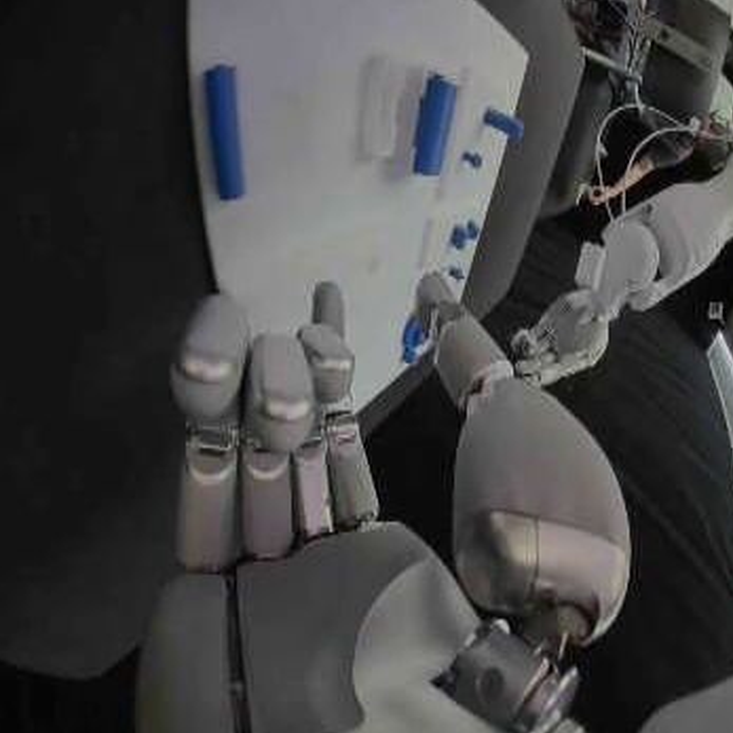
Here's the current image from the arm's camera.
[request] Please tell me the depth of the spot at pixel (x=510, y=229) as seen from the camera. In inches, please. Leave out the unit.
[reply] 20.6
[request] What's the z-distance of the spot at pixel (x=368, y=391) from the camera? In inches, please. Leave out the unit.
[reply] 14.5
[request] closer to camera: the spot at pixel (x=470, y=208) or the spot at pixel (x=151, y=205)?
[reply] spot at pixel (x=151, y=205)
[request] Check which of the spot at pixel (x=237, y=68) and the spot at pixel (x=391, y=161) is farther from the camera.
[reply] spot at pixel (x=391, y=161)
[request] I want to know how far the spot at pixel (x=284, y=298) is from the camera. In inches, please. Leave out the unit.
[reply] 7.6
